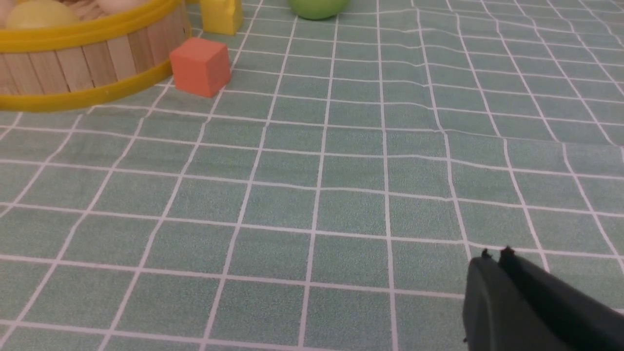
**Can you measure the point at <148, 313> to the orange cube seen at <200, 66>? Round it. Spell it out.**
Twenty-one centimetres.

**The orange cube seen at <200, 66> is how far from the camera? Round it. Spell it out.**
Thirty-seven centimetres.

**how far between the point at <569, 272> and the point at <282, 288>
Round it. Spell it out.**
Sixteen centimetres.

**Measured from the camera, is the point at <148, 313> farther than the point at <216, 66>?**
No.

**Check whether the distance from the camera to the point at <569, 272> is below 50 centimetres.**
Yes.

